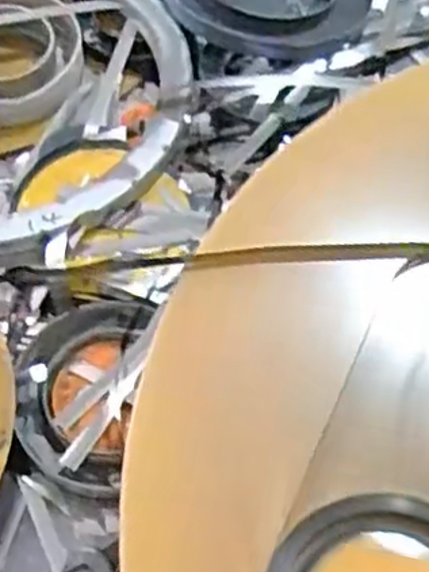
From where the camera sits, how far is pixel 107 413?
1.917 feet

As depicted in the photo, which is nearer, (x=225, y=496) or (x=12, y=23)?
(x=225, y=496)

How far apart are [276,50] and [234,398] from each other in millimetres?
367

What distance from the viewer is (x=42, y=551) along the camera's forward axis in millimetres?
554

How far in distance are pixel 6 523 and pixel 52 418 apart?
0.081 m

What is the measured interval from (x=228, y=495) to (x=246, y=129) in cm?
35.2

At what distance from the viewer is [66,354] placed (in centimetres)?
61.3

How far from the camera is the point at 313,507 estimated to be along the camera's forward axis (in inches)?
20.51

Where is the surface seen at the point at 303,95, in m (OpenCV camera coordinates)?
(0.074, -0.160, 0.750)

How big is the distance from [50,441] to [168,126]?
0.279 meters

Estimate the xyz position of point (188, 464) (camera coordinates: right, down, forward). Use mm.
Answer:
(-16, 115, 538)

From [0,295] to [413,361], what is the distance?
30.7cm

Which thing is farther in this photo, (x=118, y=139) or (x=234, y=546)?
(x=118, y=139)

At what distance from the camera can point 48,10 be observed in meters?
0.789

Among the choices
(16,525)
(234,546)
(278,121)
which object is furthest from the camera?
(278,121)

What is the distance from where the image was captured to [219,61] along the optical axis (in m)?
0.782

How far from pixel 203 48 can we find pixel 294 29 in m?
0.087

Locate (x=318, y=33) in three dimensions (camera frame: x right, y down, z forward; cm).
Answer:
(9.2, -22.5, 80.3)

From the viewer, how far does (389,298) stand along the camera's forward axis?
23.61 inches

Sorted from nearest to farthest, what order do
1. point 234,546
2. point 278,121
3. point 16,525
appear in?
point 234,546 < point 16,525 < point 278,121

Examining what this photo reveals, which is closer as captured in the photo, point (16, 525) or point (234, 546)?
point (234, 546)

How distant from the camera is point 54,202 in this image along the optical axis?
2.203 ft

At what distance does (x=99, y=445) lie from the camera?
576 mm
